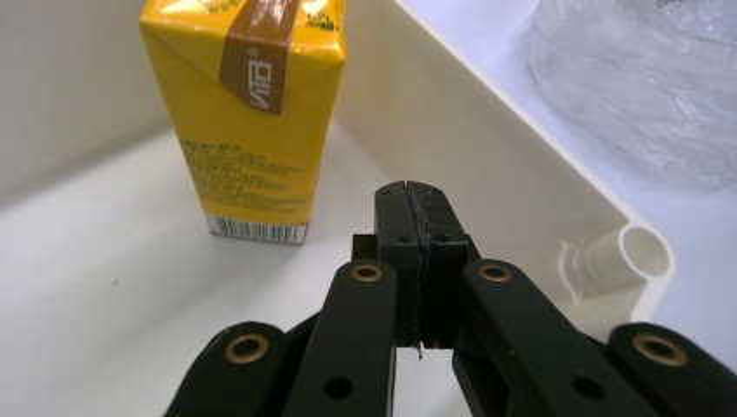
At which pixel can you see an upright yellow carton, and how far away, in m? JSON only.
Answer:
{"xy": [247, 122], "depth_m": 0.098}

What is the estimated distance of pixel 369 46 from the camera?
6.00 inches

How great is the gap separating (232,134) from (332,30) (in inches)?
1.60

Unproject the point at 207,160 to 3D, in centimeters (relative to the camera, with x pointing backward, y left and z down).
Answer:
(-11.4, 4.9, -1.5)

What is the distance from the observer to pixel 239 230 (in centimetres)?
15.7

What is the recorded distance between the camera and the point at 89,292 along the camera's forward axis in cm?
14.4

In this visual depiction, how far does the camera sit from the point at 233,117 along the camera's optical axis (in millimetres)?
96

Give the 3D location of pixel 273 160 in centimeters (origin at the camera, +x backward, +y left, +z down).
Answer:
(-11.2, 2.8, -1.4)

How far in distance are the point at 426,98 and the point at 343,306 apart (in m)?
0.102

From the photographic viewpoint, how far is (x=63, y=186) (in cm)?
15.7

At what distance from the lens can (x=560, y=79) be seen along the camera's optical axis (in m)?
0.252

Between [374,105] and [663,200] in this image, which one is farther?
[663,200]

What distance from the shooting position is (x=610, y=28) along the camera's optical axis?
0.226 metres

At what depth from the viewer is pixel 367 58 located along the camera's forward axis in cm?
15.6

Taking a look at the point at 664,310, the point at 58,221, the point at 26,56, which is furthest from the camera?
the point at 664,310

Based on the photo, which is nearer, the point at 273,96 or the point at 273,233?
the point at 273,96

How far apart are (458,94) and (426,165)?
0.039 m

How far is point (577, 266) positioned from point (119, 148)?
7.56 inches
